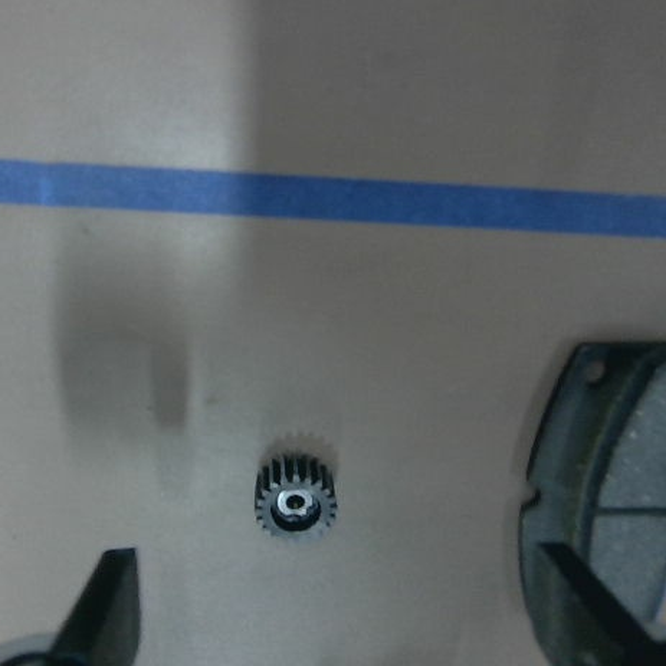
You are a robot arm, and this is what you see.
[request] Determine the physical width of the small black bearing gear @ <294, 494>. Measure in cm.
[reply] Close to 2.1 centimetres.
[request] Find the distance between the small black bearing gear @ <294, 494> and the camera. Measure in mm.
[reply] 175 millimetres from the camera.
